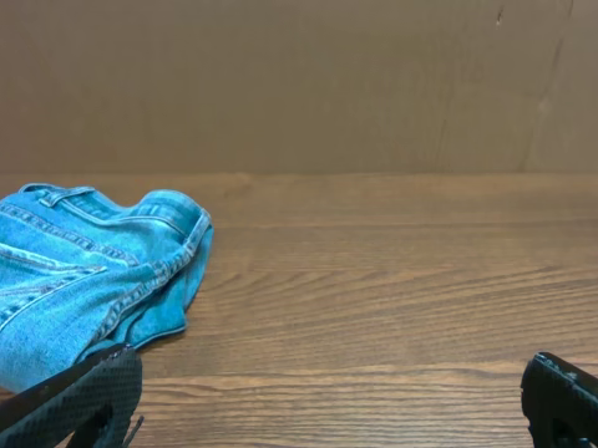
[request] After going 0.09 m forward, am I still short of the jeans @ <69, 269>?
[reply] Yes.
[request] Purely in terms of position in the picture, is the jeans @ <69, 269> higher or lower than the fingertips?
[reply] Higher.
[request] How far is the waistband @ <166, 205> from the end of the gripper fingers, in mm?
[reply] 314 mm.
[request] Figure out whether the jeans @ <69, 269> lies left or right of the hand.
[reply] Left.
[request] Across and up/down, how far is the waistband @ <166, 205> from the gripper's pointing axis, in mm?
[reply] Left 152 mm, down 73 mm.
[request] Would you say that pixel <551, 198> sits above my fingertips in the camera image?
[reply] Yes.
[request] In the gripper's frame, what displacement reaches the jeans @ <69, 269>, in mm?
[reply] Left 202 mm, down 92 mm, forward 188 mm.
